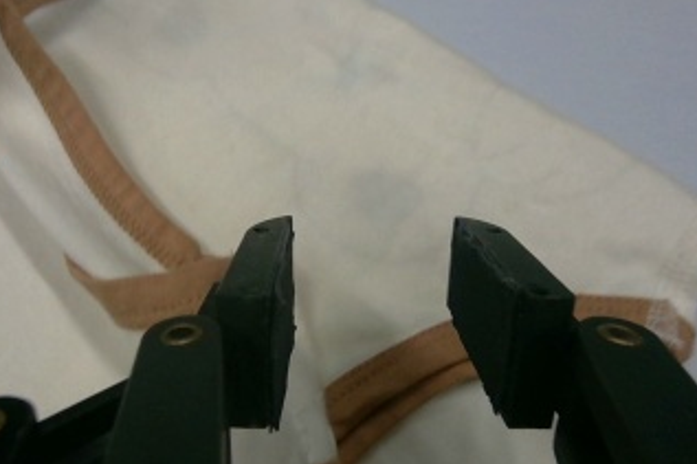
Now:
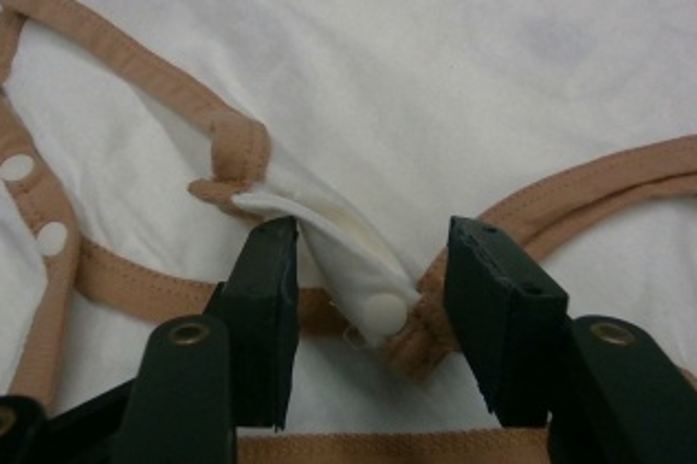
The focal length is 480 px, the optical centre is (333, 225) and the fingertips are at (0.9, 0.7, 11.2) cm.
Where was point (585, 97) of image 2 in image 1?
[409, 260]
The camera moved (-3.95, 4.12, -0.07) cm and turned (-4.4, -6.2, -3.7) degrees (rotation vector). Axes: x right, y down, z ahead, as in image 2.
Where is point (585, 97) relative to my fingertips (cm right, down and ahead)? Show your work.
In image 1: (409, 260)
Lens distortion: small
With the camera's turn undone = (409, 260) rotated by (4.4, 6.2, 3.7) degrees = (462, 230)
Parallax in y = 230 - 97 = 133 px
Pixels from centre = 230 - 225 = 5 px
Depth = (focal length · move down - pixels from centre · move ahead) / parallax = (480 · 4.12 - 5 · (-0.07)) / 133 = (1977.6 - (-0.35)) / 133 = 1977.95 / 133 = 14.9 cm
Right of the camera = (x - centre x) · depth / focal length = (585 - 333) · 14.9 / 480 = 7.8 cm
Down from the camera = (y - centre y) · depth / focal length = (97 - 225) · 14.9 / 480 = -4.0 cm
From the fingertips = (right, down, depth) - fingertips = (7.8, -4.0, 14.9) - (0.9, 0.7, 11.2) = (6.9, -4.7, 3.7) cm
Between the fingers? no
